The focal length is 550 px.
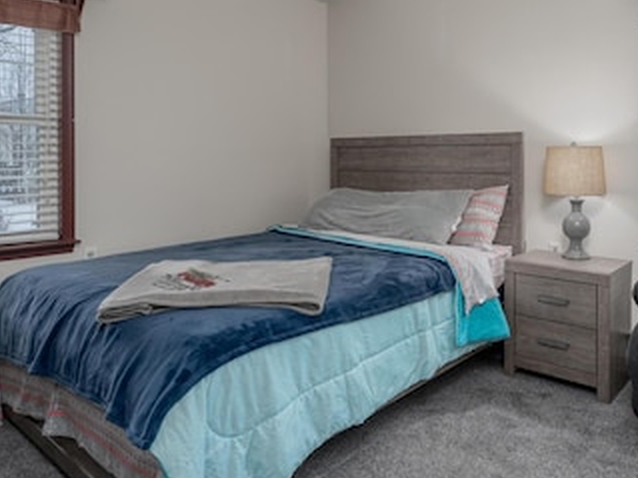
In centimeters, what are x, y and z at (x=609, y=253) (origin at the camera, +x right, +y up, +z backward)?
(168, -9, -300)

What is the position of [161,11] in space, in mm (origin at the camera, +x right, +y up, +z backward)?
(-974, 1447, -3533)

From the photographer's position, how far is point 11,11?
2.96 meters

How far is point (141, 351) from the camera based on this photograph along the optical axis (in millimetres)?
1809

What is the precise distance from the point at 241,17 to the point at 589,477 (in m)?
3.48

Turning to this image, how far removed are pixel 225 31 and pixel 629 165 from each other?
2788mm

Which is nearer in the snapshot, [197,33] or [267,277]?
[267,277]

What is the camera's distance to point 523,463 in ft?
7.17

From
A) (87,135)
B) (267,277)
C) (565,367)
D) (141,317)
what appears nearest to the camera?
(141,317)

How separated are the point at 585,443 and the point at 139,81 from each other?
3098 mm

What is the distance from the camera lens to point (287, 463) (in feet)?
6.31

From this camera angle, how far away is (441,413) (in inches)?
104

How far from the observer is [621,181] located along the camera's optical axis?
291 cm

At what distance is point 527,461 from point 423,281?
842 millimetres

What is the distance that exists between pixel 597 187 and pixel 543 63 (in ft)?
2.93

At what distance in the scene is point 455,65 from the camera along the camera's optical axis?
11.8ft

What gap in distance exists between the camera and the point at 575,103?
3.03 m

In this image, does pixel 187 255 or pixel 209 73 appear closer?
pixel 187 255

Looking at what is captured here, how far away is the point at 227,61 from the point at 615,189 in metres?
2.69

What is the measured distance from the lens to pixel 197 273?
2.37 metres

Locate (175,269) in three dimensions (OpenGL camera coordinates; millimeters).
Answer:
(-574, -108, -2457)

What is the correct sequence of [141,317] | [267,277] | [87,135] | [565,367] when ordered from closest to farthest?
[141,317]
[267,277]
[565,367]
[87,135]
